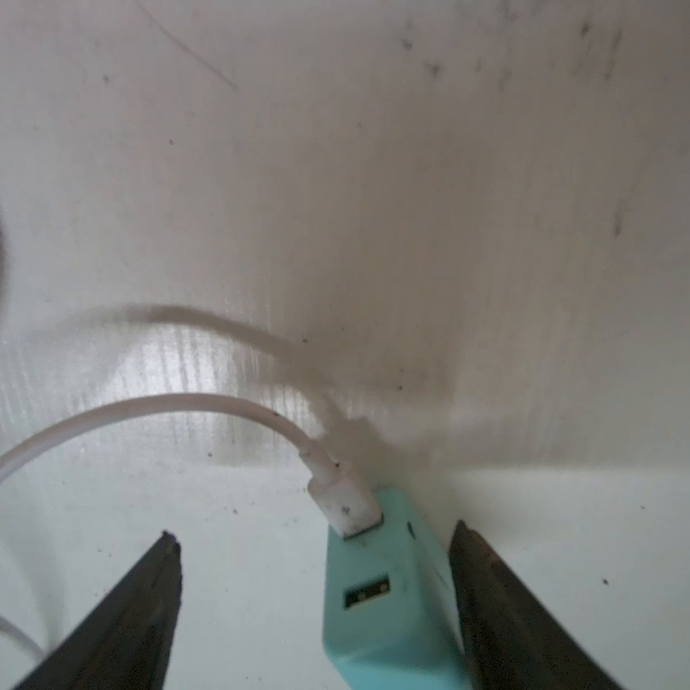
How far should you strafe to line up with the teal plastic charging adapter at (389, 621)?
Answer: right: 1.6 cm
